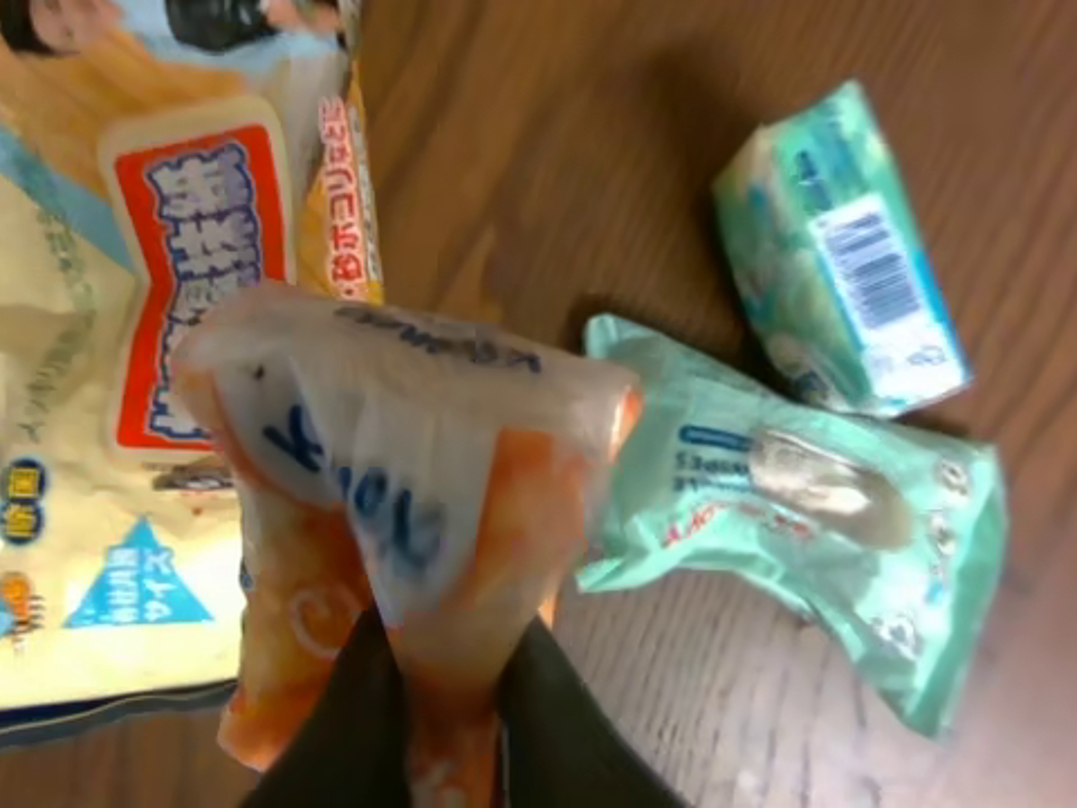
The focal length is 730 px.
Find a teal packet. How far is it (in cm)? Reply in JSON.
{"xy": [847, 310], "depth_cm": 16.9}
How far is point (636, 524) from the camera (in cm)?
18.9
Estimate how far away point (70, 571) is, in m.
0.17
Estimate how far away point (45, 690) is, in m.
0.17
